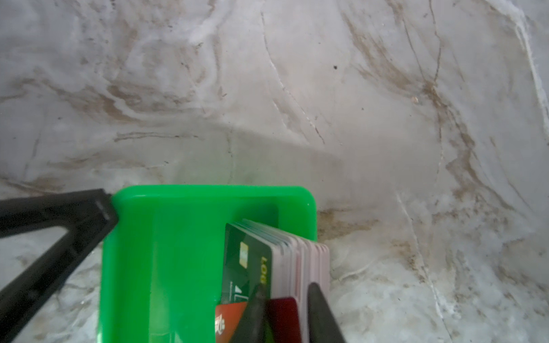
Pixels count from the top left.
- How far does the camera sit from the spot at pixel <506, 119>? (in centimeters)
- 16.6 cm
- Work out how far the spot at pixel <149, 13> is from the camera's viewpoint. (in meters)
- 0.165 m
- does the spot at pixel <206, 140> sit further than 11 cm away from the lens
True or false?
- true
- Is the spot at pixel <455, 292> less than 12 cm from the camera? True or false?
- false
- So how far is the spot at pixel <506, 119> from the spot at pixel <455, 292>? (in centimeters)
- 13.1 cm
